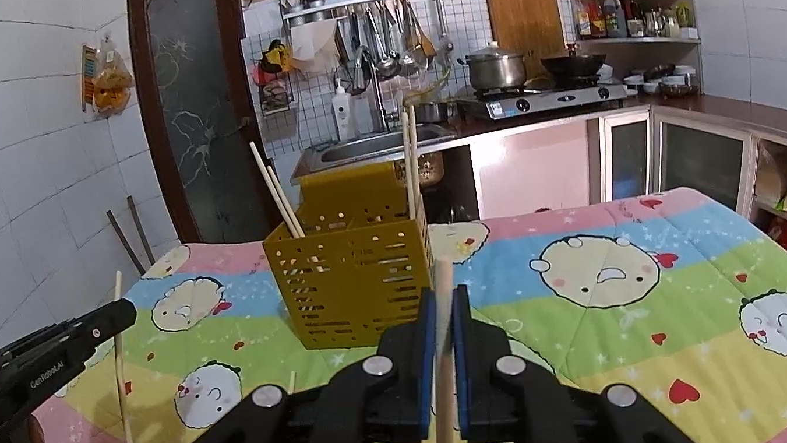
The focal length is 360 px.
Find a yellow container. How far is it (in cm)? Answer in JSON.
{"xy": [350, 281], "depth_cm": 31.7}
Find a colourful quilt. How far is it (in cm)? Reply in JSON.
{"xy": [664, 294], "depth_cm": 30.9}
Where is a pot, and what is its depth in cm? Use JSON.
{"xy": [496, 67], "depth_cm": 135.4}
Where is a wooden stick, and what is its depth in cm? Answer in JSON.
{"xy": [441, 267], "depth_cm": 12.8}
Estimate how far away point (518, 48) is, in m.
1.716
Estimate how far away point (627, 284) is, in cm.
34.2
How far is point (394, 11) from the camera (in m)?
1.494
